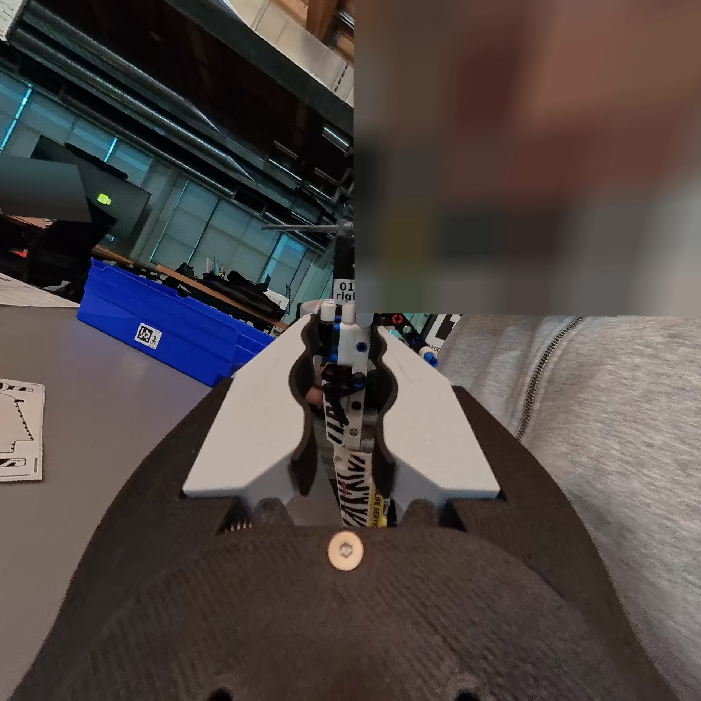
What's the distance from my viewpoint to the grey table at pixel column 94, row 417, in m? 0.253 m, roughly.
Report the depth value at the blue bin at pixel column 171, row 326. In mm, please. Approximately 469 mm.
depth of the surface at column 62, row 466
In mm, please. It's 188 mm away.
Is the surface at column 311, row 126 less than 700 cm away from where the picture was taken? yes
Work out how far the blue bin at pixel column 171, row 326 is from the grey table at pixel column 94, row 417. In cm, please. About 24.5 cm apart.
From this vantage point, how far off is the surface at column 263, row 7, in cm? Somewhere near 207.2 cm.
